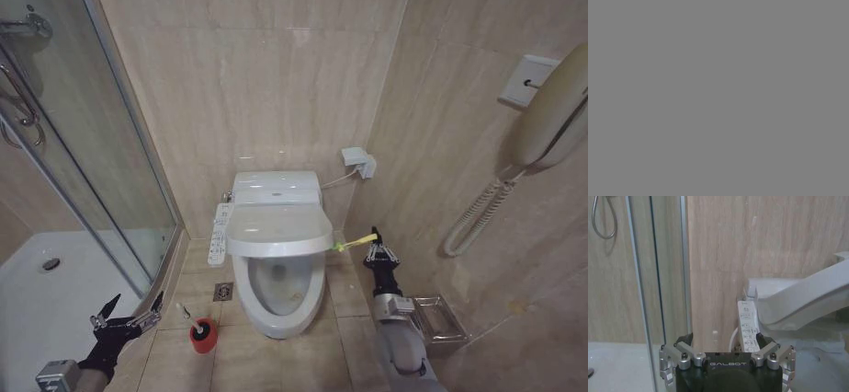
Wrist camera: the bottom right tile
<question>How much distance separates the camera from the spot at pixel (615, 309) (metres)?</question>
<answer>Roughly 0.908 m</answer>
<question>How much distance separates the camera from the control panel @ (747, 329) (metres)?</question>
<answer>Roughly 0.522 m</answer>
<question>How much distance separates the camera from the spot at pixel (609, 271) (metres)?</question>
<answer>Roughly 0.850 m</answer>
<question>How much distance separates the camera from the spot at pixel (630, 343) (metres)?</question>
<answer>Roughly 0.958 m</answer>
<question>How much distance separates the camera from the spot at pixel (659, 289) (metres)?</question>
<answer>Roughly 0.459 m</answer>
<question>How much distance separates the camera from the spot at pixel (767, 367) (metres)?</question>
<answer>Roughly 0.117 m</answer>
